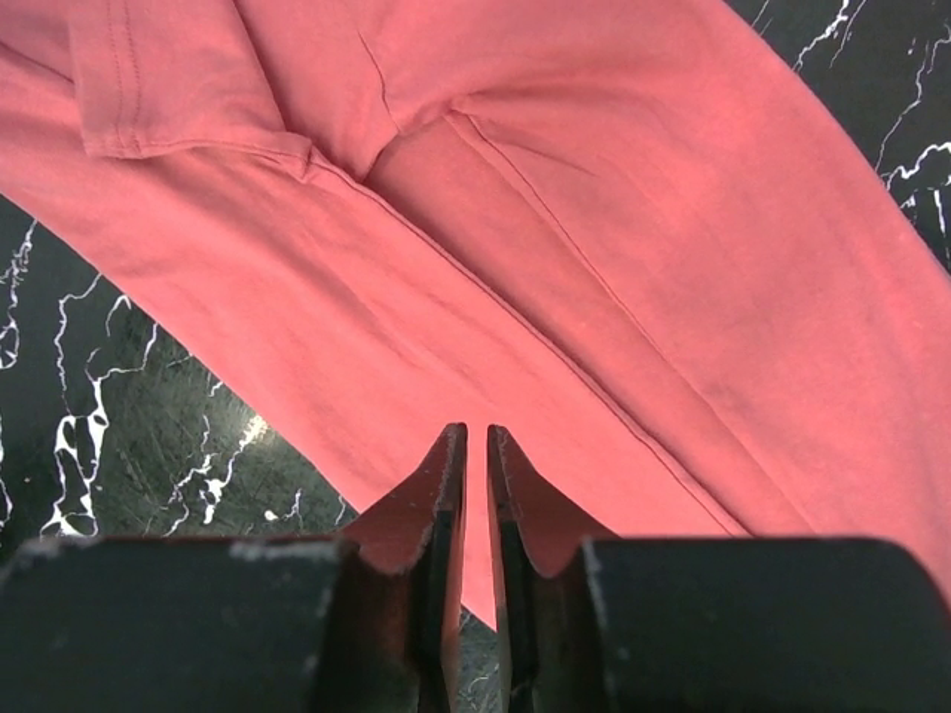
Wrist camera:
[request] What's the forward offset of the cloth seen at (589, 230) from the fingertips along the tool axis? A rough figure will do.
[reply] about 0.11 m
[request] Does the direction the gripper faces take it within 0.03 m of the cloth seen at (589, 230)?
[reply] no
